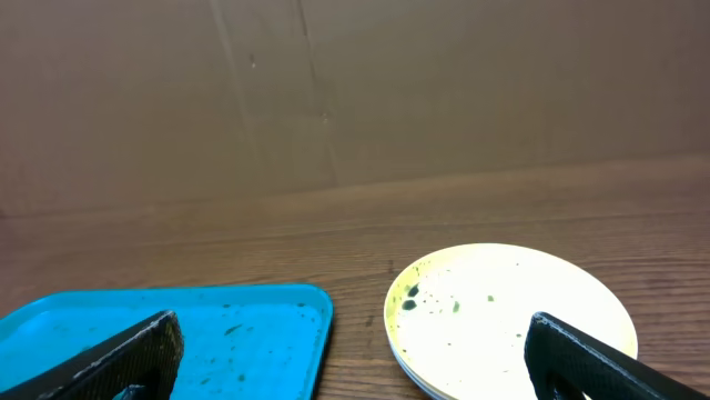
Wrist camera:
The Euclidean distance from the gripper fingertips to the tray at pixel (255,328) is 299 mm.
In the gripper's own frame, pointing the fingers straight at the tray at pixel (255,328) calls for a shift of 98 mm left and 197 mm down.
